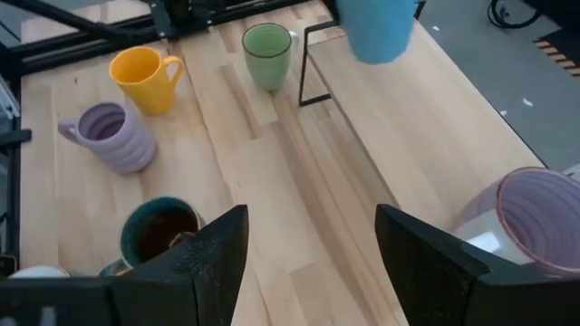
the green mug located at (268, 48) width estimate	92 millimeters
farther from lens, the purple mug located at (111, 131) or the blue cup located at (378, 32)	the purple mug
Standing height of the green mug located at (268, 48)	106 millimeters
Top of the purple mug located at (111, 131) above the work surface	105 millimeters
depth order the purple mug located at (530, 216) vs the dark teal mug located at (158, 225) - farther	the dark teal mug
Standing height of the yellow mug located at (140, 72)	96 millimeters
